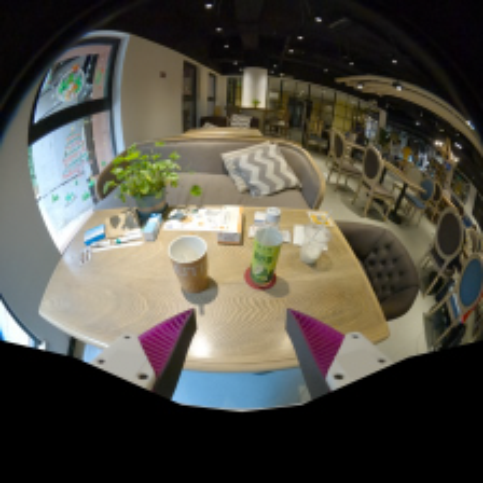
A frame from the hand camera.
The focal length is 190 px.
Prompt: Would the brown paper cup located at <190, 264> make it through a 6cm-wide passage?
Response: no

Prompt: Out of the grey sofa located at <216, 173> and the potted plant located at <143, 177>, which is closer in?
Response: the potted plant

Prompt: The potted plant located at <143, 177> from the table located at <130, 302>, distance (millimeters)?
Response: 421mm

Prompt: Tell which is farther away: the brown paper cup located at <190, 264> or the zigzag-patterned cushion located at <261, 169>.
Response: the zigzag-patterned cushion

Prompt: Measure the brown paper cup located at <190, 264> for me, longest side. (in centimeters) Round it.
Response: 14cm

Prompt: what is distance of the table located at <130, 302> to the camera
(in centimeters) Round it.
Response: 42cm

